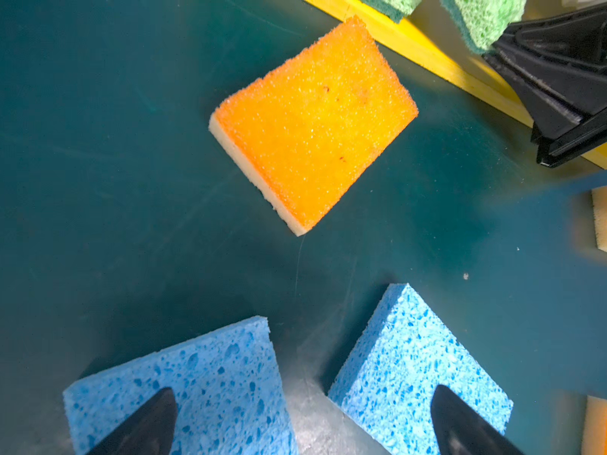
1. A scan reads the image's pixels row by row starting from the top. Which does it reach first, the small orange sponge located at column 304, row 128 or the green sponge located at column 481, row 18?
the green sponge
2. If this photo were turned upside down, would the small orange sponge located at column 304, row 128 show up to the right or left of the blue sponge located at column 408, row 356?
right
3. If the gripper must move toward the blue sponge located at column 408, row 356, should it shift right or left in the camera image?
right
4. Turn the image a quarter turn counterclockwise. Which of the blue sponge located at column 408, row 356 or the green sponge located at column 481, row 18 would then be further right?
the blue sponge
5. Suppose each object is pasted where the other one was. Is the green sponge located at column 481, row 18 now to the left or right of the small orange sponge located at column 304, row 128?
left
